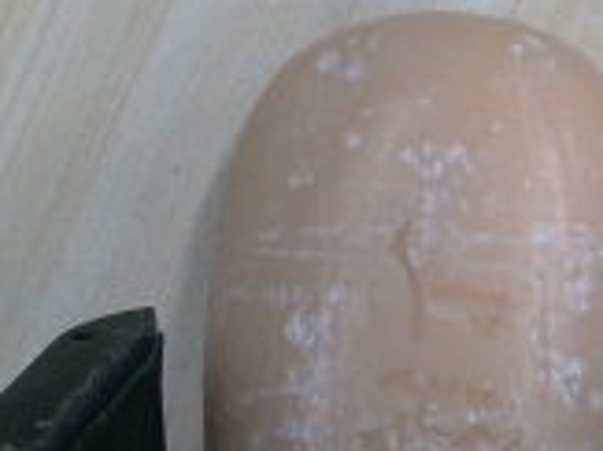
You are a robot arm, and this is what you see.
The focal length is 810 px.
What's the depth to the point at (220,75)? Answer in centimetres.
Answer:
12.9 centimetres
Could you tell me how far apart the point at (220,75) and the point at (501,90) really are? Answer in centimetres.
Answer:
4.8 centimetres
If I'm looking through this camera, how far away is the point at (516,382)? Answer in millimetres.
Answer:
88 millimetres
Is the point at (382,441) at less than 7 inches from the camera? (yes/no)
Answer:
Yes
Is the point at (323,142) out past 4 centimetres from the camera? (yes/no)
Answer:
Yes
